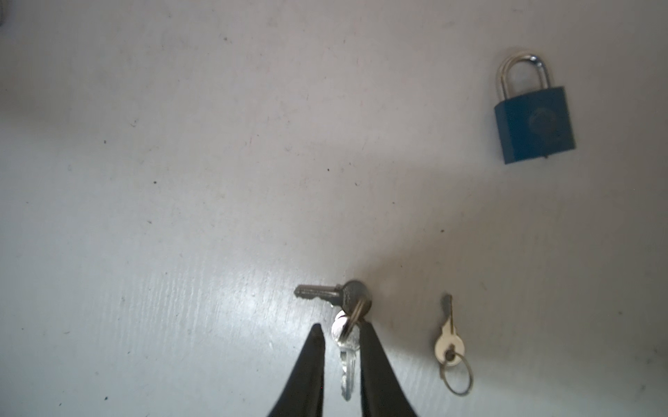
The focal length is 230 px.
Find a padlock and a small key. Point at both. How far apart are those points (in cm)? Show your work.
Padlock: pixel (532, 115), depth ~ 9.4 cm
Small key: pixel (342, 296), depth ~ 11.7 cm
Difference in the image plane ~ 10.9 cm
Depth difference = 11.7 - 9.4 = 2.3 cm
Straight-line distance = sqrt(difference in the image plane**2 + depth difference**2) = sqrt(10.9**2 + 2.3**2) = 11.1 cm
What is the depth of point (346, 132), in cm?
11.6
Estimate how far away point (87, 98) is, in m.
0.14
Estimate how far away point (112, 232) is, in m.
0.14
